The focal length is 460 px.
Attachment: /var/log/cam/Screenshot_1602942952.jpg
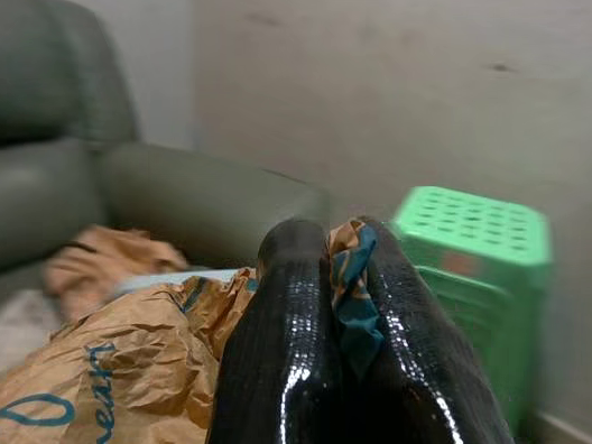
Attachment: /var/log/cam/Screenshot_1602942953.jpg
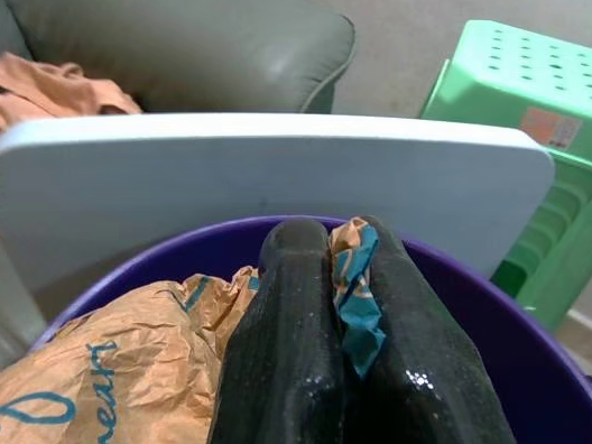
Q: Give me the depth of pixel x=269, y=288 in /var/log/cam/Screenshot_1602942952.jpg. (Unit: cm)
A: 6.8 cm.
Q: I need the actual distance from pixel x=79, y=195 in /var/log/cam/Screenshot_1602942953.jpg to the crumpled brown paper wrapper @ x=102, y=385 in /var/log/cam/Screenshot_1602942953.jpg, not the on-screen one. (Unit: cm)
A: 20.6 cm.
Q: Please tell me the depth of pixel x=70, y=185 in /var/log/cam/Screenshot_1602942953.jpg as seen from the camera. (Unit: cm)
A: 26.4 cm.
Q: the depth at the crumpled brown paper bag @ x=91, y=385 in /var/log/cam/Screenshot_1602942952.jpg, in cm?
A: 9.9 cm.
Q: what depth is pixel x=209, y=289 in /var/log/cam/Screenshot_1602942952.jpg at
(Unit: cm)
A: 12.7 cm.
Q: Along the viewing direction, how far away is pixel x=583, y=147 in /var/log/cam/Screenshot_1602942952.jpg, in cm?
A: 88.6 cm.
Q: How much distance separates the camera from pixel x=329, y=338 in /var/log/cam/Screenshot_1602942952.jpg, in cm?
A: 6.1 cm.
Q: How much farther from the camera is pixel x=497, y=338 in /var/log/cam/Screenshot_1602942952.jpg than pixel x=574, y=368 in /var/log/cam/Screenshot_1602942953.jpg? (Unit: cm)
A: 54.3 cm.
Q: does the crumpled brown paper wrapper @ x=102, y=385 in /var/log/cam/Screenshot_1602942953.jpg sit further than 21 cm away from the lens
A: Nope.
